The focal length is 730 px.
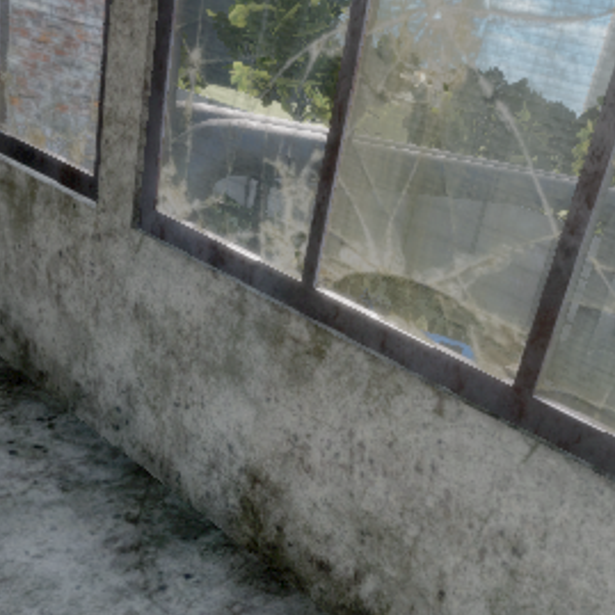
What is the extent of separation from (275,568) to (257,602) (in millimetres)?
160

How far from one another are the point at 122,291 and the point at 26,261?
0.64 metres

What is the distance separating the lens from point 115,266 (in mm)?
2684

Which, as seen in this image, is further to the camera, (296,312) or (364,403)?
(296,312)

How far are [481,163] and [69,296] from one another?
10022mm

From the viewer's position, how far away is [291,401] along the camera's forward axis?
211 centimetres

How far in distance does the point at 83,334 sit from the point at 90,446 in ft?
1.35

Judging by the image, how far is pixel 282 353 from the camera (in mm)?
2117

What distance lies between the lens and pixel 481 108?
3178cm

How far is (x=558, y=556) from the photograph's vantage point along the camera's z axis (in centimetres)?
150

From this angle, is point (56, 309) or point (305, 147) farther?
point (305, 147)

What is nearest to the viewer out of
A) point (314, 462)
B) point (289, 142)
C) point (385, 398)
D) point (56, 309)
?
point (385, 398)

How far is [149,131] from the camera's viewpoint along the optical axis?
2517 millimetres

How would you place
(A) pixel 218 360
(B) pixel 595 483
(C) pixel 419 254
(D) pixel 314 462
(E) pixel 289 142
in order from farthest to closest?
(C) pixel 419 254 → (E) pixel 289 142 → (A) pixel 218 360 → (D) pixel 314 462 → (B) pixel 595 483

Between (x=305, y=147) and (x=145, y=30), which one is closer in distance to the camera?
(x=145, y=30)

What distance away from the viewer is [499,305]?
24293 mm

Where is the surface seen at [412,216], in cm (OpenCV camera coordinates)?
(394, -314, 2679)

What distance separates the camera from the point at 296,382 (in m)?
2.09

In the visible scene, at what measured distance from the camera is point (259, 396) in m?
2.20

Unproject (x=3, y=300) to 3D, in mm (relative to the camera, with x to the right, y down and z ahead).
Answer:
(-1190, 8, 3301)

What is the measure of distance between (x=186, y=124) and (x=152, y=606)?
7526 mm

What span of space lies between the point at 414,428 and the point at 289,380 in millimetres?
455

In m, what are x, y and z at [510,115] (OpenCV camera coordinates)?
(8.60, -7.80, 30.81)
